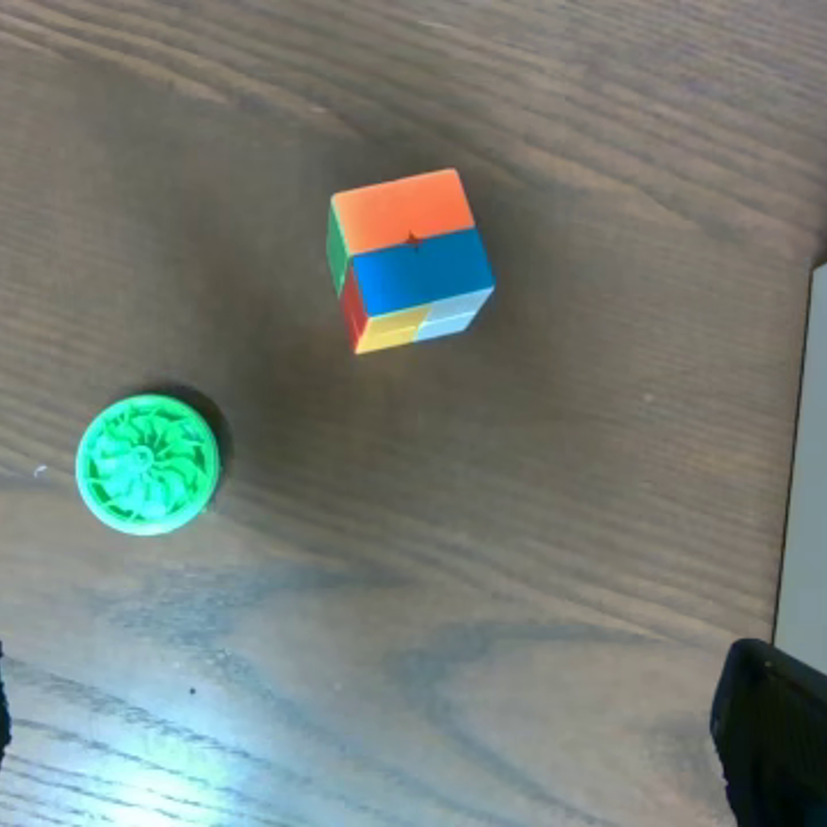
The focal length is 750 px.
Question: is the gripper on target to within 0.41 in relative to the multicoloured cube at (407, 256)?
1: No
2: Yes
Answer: 1

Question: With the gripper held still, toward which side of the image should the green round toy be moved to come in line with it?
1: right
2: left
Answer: 1

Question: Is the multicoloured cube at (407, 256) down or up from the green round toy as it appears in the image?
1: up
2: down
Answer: 1

